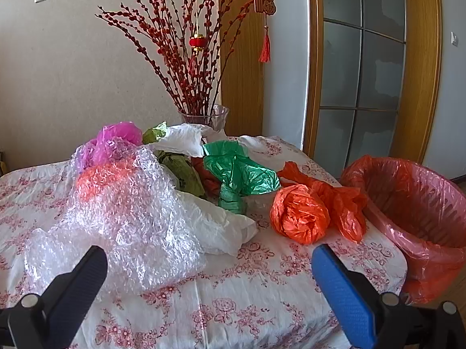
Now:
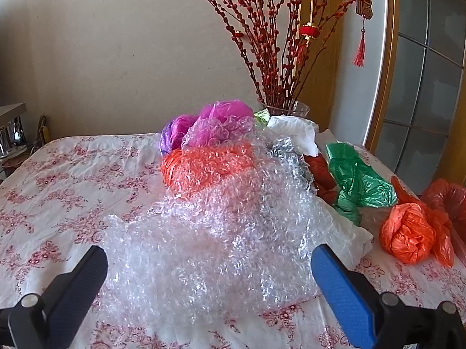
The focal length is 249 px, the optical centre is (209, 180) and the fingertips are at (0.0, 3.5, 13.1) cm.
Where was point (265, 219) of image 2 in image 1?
[135, 217]
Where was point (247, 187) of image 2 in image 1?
[119, 193]
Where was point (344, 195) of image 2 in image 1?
[225, 188]
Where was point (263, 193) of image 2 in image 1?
[131, 196]
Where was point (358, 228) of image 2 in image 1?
[236, 216]
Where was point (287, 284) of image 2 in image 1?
[158, 269]
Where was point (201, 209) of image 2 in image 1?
[90, 215]
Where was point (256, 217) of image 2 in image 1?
[128, 216]
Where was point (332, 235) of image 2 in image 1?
[202, 224]
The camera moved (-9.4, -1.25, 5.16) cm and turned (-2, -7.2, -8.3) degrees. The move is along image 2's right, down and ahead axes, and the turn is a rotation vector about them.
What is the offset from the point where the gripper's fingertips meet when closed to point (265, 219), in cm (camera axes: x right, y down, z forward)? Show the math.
Match in image 1: (135, 217)
Lens distortion: small
Corrected for the turn = (135, 217) rotated by (2, 7.2, 8.3) degrees = (164, 199)
Parallax in x = 164 − 265 = -101 px
Pixels from centre = 164 − 209 = -45 px
Depth = (focal length × move right − pixels from centre × move ahead) / parallax = (249 × (-9.4) − (-45) × 5.16) / (-101) = (-2340.6 − (-232.2)) / (-101) = -2108.4 / (-101) = 20.9 cm
Right of the camera ≈ 4.8 cm
Down from the camera ≈ 3.4 cm
Offset = (right, down, depth) − fingertips = (4.8, 3.4, 20.9) − (0.0, 3.5, 13.1) = (4.8, -0.1, 7.8) cm
Between the fingers? no
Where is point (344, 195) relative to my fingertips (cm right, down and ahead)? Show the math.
Match in image 1: (225, 188)
Lens distortion: too large to triangulate
Depth ≈ 24.8 cm
Right of the camera ≈ 15.0 cm
Down from the camera ≈ 1.7 cm
Offset = (right, down, depth) − fingertips = (15.0, 1.7, 24.8) − (0.0, 3.5, 13.1) = (15.0, -1.8, 11.7) cm
Between the fingers? no
